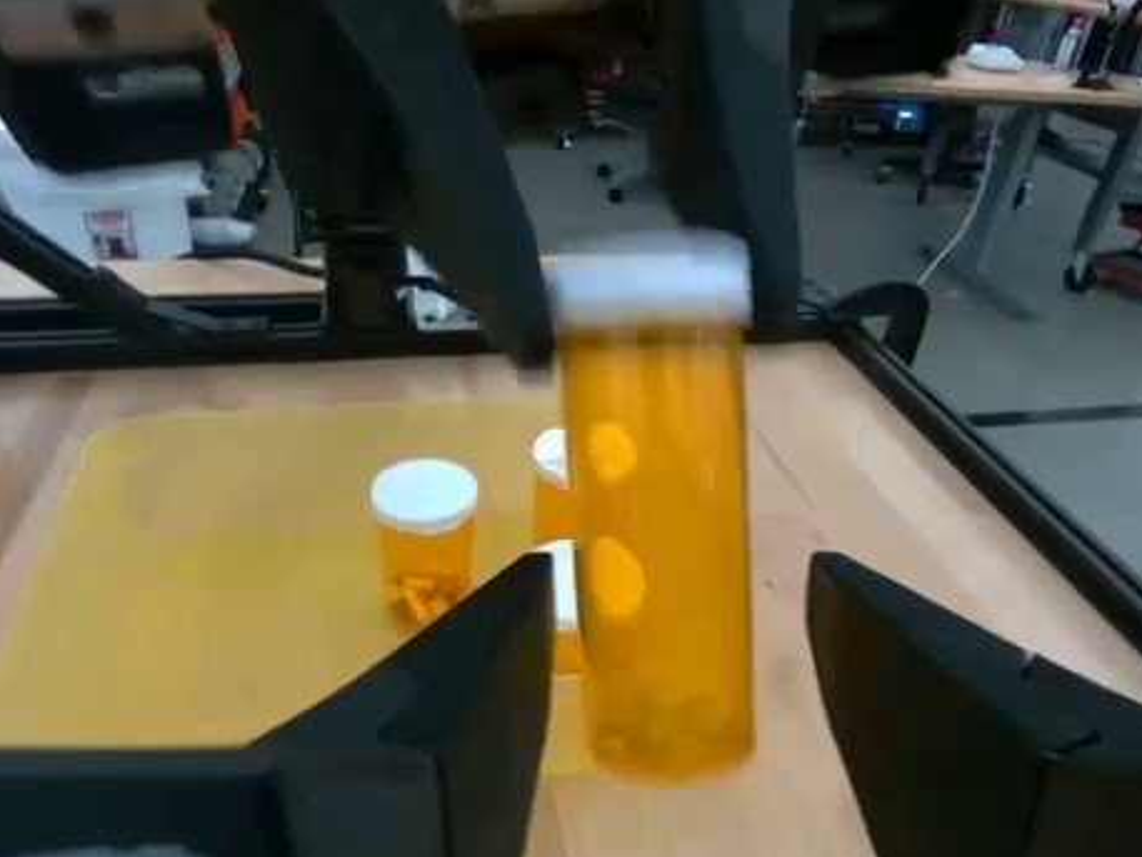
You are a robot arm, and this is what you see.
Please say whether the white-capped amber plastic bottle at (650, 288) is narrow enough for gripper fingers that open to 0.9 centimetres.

No

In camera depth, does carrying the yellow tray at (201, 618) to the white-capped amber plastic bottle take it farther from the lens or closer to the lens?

Closer

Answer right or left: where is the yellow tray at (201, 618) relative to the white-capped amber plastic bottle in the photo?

Left

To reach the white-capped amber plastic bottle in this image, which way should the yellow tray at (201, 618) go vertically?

Up

